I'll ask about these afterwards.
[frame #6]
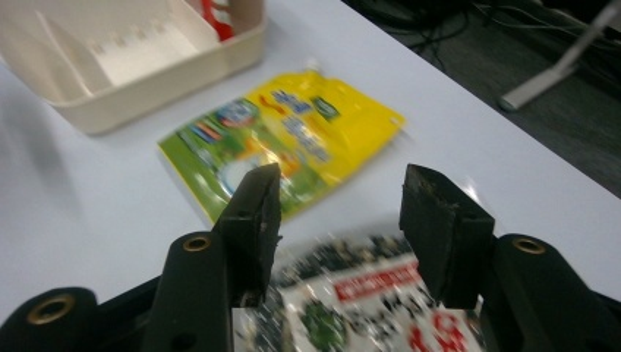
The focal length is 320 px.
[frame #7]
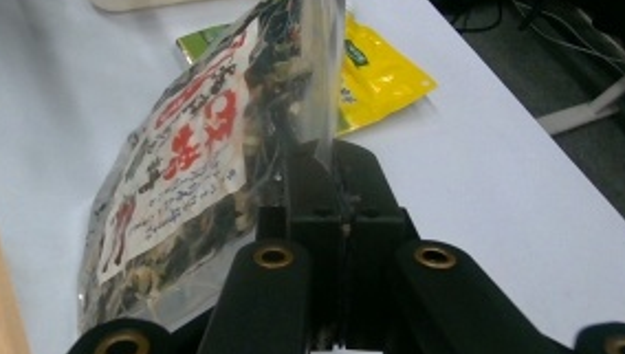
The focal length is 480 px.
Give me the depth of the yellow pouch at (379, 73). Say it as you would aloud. forty-six centimetres
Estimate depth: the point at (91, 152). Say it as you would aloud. thirty-three centimetres
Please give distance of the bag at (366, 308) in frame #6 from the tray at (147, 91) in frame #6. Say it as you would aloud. twenty-seven centimetres
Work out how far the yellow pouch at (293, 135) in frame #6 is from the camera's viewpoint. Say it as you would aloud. thirty centimetres
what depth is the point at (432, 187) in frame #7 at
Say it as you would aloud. forty-two centimetres
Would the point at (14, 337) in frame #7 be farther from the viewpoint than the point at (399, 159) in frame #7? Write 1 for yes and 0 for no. 0
